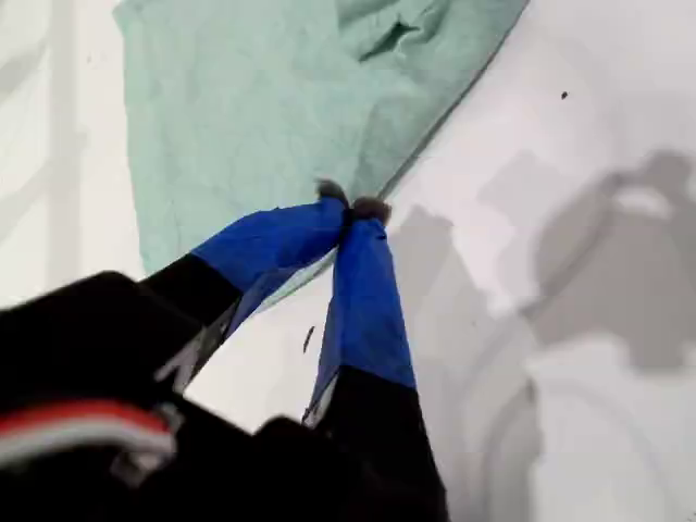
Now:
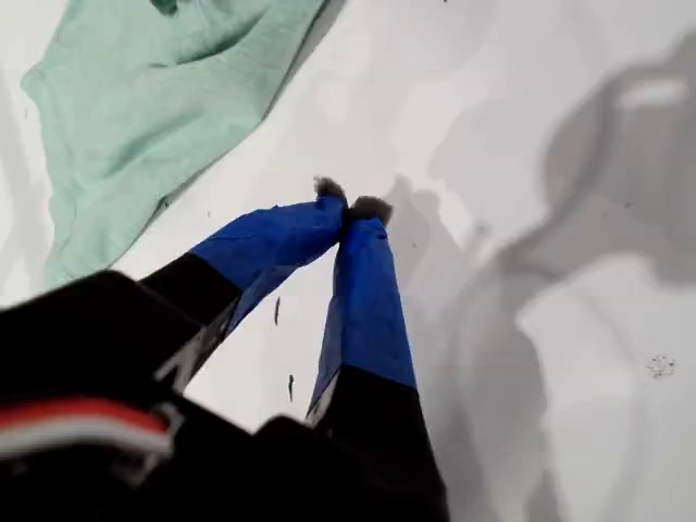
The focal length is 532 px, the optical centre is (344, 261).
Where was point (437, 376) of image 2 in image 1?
[461, 464]
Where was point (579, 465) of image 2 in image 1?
out of view
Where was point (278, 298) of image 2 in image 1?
[314, 332]
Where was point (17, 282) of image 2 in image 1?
[34, 222]
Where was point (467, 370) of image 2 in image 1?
[493, 468]
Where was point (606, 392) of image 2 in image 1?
out of view
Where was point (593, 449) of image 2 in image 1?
out of view
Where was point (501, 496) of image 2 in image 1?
out of view
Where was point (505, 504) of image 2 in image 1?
out of view
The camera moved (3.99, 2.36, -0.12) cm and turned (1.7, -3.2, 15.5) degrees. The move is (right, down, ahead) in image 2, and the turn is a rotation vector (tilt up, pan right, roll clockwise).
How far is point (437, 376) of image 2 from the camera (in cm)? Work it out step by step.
Match in image 1: (461, 464)
Lens distortion: small
Without the rotation = (461, 464) rotated by (-1.7, 3.2, -15.5) degrees = (548, 442)
Shift in x = 548 - 437 = 111 px
Pixels from centre = 548 - 344 = 204 px
Depth = (focal length * move right - pixels from centre * move ahead) / shift = (532 * 3.99 - 204 * (-0.12)) / 111 = (2122.68 - (-24.48)) / 111 = 2147.16 / 111 = 19.3 cm
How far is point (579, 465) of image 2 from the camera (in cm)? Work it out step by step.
Match in image 1: out of view, so can't triangulate
Depth by eye ~ 17.5 cm
